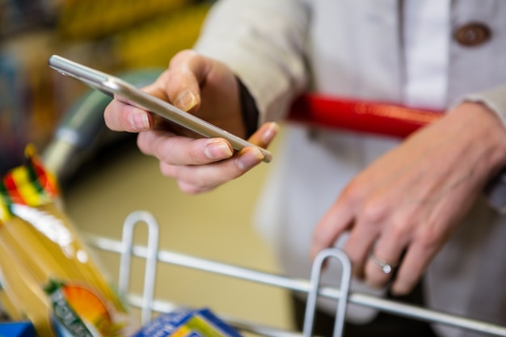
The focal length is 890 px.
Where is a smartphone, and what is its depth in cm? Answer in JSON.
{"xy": [147, 102], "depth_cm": 46.2}
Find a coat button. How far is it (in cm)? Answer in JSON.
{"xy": [472, 34], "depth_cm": 71.5}
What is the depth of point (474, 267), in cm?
79.8
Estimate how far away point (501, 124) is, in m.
0.633
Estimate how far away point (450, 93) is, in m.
0.752
